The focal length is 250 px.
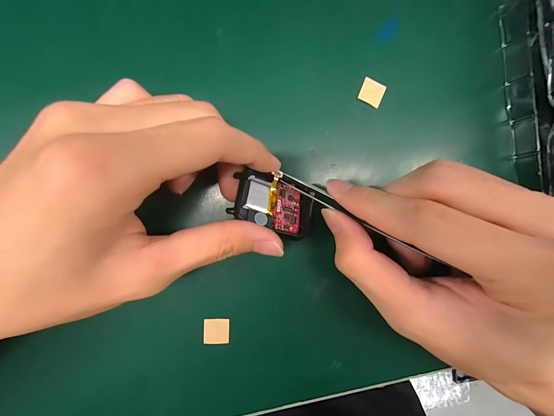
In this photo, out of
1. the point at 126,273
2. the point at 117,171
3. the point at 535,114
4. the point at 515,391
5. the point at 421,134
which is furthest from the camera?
the point at 421,134

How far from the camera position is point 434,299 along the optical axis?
0.110 metres

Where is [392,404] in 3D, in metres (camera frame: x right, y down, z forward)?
(0.161, 0.273, 0.343)

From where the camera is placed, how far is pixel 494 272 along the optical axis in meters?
0.090

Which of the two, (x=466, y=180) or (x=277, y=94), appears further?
(x=277, y=94)

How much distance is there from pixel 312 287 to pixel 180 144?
0.118 m

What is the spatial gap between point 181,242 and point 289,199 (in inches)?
2.52

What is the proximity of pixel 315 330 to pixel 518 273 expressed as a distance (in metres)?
0.114

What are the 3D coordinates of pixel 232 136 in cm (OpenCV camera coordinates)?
(-2.0, -3.1, 10.7)

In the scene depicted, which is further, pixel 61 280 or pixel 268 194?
pixel 268 194

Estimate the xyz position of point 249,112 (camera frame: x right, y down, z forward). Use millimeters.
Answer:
(-48, -163, 419)

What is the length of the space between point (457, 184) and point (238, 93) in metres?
0.386

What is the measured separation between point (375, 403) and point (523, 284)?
348 millimetres

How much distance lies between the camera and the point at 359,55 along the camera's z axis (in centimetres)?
30.7

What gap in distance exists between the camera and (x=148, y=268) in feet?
0.338

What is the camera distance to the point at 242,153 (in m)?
0.113

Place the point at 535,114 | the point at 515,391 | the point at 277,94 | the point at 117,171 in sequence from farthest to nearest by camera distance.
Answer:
the point at 277,94, the point at 535,114, the point at 515,391, the point at 117,171

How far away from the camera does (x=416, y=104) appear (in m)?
0.269

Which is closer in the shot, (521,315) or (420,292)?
(521,315)

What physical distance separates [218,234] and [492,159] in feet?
0.696

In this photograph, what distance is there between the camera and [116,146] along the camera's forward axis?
79 millimetres

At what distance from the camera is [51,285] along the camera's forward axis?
0.287 feet

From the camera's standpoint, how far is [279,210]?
0.140m
